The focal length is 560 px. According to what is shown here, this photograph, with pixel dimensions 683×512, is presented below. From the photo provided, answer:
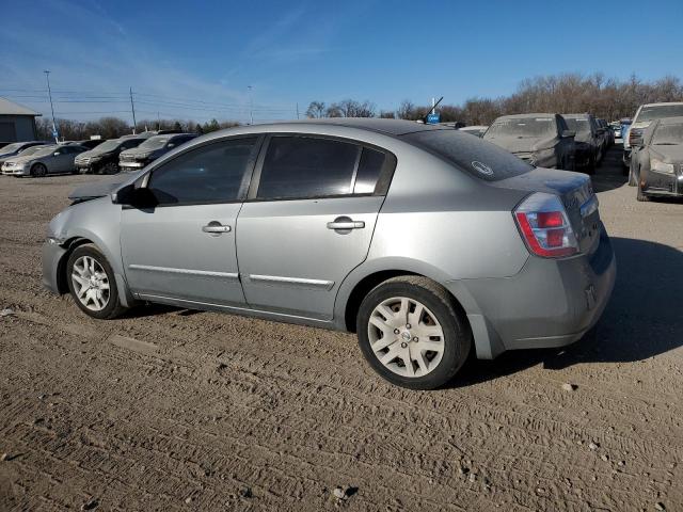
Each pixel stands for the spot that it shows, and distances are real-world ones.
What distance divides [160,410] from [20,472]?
766 mm

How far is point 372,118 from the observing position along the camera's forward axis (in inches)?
169

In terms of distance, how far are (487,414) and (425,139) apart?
1.76m

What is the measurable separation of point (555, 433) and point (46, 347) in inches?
145

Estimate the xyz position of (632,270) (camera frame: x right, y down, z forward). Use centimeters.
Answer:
(295, 15, 568)

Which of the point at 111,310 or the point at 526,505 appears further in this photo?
the point at 111,310

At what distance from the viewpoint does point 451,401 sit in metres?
3.28

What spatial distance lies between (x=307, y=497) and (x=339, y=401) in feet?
2.87

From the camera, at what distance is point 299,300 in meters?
3.73

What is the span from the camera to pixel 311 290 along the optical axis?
3.65 metres

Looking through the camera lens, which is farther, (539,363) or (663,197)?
(663,197)

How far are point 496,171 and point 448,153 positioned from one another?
344mm

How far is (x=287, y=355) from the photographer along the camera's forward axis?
13.1 ft

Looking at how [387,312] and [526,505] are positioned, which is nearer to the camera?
[526,505]

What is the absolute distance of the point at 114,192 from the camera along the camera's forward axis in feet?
14.2

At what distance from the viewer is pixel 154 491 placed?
2.57m

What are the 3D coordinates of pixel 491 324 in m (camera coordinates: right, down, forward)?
(0.85, 0.39, 3.16)

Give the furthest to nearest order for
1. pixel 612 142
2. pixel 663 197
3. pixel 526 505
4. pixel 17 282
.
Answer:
pixel 612 142 → pixel 663 197 → pixel 17 282 → pixel 526 505

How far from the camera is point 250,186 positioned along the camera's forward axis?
3891mm

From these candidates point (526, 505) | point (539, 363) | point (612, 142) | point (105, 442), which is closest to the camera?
point (526, 505)

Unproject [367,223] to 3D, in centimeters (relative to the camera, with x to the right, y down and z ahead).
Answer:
(16, -20, 336)

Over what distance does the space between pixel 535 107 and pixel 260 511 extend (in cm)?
7281

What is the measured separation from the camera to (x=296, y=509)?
243cm
